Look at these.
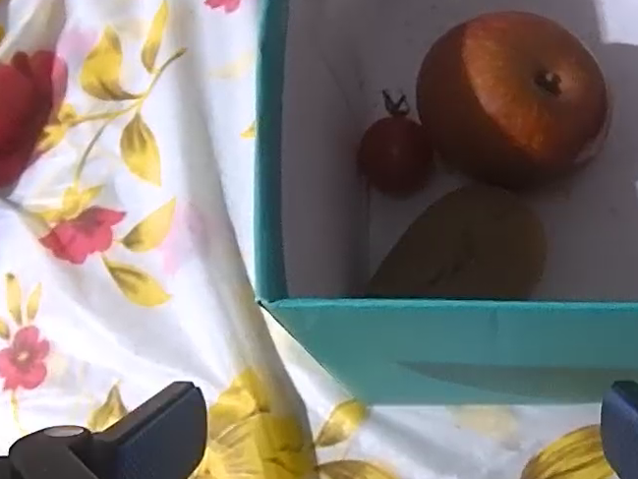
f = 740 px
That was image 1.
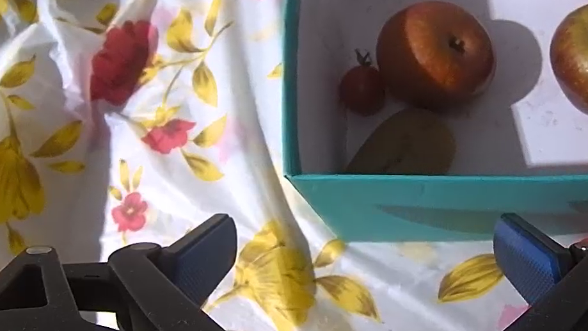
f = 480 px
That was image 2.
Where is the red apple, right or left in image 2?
right

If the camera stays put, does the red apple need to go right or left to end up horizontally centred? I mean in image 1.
left

